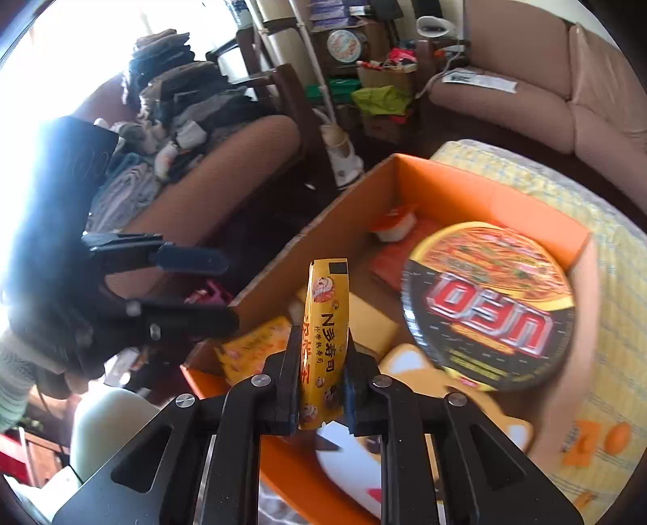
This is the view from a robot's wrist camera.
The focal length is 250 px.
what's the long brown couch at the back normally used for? it's normally used for sitting on.
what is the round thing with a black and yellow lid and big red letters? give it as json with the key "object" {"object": "instant noodle bowl"}
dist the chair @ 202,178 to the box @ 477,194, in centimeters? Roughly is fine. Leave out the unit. 60
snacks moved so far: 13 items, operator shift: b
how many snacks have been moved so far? 13 items
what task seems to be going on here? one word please packing
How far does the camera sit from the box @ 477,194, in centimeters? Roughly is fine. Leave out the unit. 21
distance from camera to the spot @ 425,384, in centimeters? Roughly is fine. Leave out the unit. 14
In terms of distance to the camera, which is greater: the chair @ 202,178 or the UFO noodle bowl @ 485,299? chair
